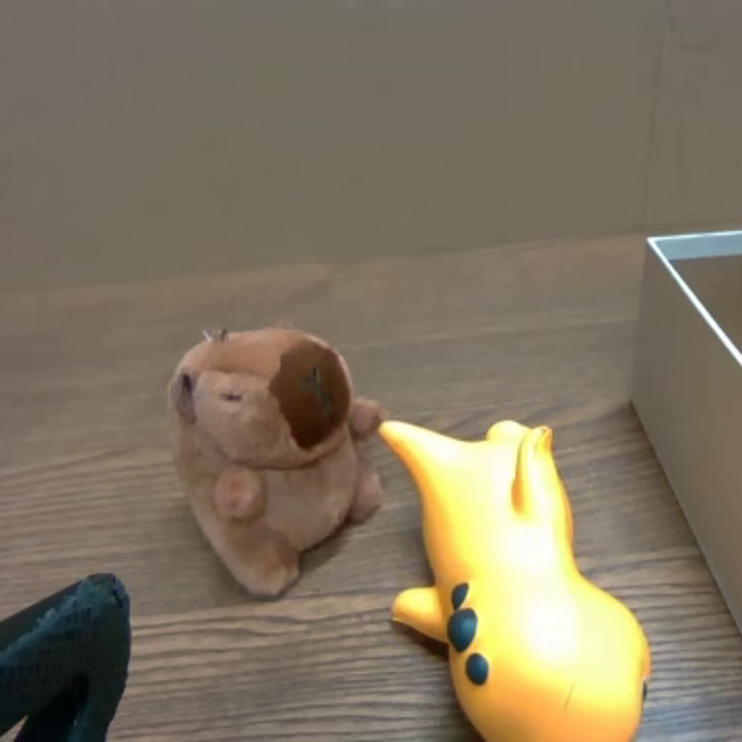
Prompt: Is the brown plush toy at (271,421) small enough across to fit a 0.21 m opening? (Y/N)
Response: Y

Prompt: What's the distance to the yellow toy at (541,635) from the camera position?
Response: 0.201 m

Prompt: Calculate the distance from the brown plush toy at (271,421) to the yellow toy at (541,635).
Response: 0.128 m

